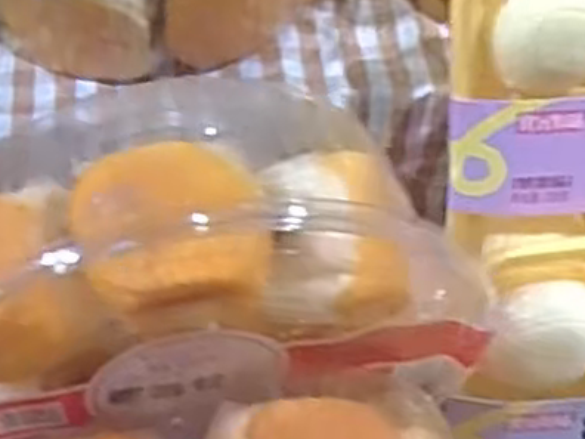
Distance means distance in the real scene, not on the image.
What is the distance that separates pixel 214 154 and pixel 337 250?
2.32 inches

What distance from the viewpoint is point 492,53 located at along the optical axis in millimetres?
503

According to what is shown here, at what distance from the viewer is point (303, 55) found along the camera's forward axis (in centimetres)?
53.8

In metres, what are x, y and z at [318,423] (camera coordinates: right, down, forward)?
(0.010, 0.079, 0.405)

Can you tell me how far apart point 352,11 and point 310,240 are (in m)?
0.208

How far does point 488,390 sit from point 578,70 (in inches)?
6.02

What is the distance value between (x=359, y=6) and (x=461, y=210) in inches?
4.91

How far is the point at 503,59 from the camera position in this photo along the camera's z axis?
0.501 metres

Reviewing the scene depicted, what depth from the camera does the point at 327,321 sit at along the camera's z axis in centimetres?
40.4

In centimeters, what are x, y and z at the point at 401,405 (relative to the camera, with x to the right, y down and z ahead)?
(4.5, 7.8, 44.0)

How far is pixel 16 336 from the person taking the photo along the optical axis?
0.369 metres

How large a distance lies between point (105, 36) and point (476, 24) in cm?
17.2

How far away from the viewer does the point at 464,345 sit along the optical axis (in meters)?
0.427

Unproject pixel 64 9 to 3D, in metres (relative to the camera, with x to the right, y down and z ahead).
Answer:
(-0.108, -0.099, 0.492)

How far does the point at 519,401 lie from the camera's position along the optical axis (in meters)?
0.497

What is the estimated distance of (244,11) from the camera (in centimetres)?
51.0

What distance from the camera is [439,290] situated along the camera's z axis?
411 millimetres

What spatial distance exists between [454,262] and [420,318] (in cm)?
2.5
